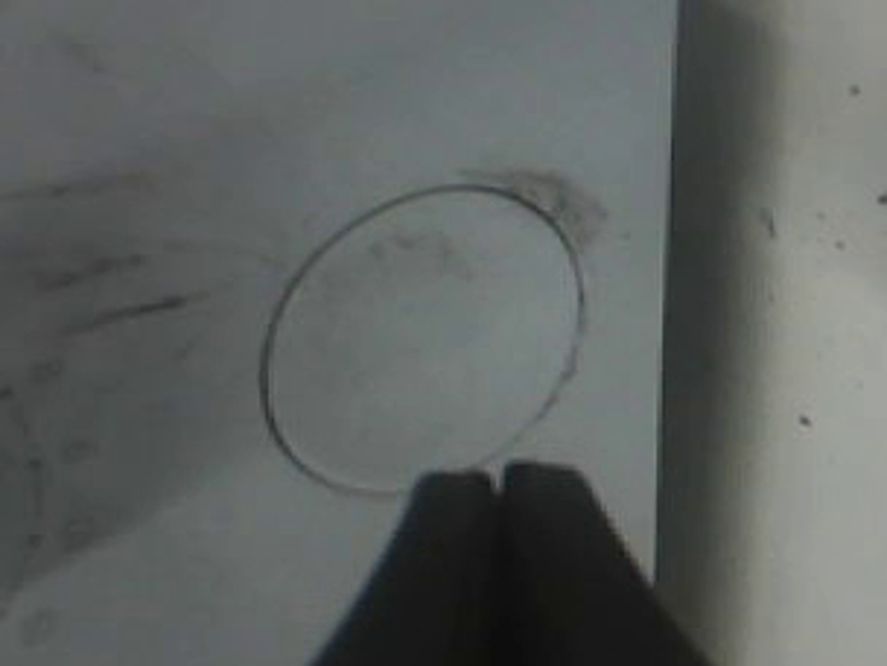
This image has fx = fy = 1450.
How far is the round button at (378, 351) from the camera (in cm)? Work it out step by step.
Actual span: about 3.6 cm
Opposite edges: (261, 391), (584, 283)
Span in pixels = sqrt((584 - 261)^2 + (391 - 283)^2) = 341 px
Depth = focal length * actual span / span in pixels = 1450 * 3.6 / 341 = 15.3 cm
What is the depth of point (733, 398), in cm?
18.6
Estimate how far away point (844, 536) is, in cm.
17.0
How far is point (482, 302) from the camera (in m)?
0.15
